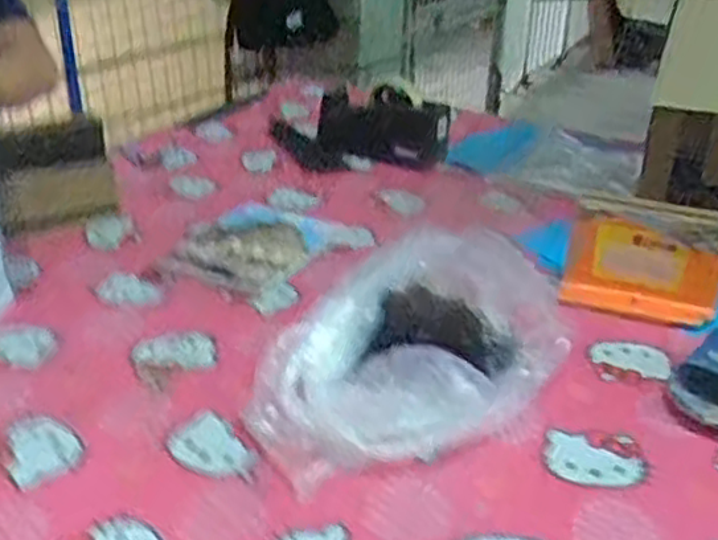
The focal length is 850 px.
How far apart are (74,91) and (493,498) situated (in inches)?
67.07

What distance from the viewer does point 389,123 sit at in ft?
4.416

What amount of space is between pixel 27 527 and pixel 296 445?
21.2 centimetres

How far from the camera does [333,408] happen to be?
2.301ft

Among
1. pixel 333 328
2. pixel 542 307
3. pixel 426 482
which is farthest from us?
pixel 542 307

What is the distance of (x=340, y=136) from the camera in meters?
1.401

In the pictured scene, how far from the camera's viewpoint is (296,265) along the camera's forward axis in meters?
0.984

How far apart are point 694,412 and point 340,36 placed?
1.760 m

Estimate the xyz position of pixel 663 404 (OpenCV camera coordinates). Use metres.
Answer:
(0.271, 0.119, 0.769)

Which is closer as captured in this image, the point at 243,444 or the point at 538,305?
the point at 243,444

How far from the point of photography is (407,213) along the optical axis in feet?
3.897

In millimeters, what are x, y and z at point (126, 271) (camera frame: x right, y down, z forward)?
(-271, 2, 979)

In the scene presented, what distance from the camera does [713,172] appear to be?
1.056 m

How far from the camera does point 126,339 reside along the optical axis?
85.3 cm

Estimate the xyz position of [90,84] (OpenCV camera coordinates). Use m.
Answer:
(-0.678, -0.469, 2.114)

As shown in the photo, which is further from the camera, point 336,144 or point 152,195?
point 336,144

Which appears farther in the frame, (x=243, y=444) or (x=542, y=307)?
(x=542, y=307)

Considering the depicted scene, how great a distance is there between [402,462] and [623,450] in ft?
0.618

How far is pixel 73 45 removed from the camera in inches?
79.85

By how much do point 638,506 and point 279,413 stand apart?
290mm

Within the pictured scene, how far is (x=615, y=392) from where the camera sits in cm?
80.0

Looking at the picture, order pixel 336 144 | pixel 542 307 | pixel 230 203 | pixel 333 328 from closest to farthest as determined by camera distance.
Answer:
pixel 333 328
pixel 542 307
pixel 230 203
pixel 336 144

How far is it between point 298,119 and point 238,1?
150.4cm
